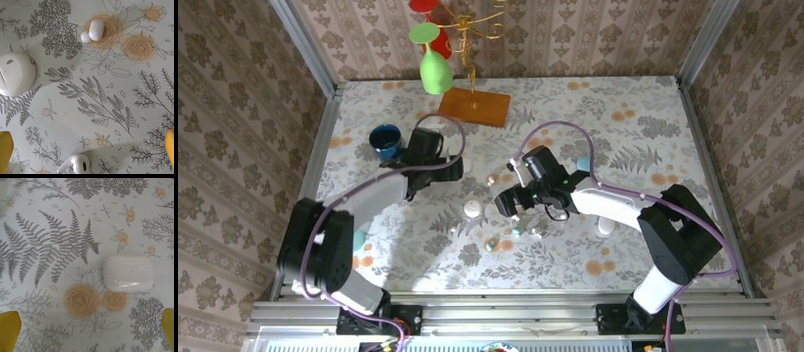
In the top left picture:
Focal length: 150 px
Q1. For the fingers to point straight at the round white case @ x=12, y=73, how much horizontal and vertical travel is needed? (Unit: inches)
A1. left: 3 inches / up: 0 inches

Q2. How far forward must the end effector still travel before its fingertips come level with the round white case @ x=12, y=73? (Unit: inches)
A2. 3 inches

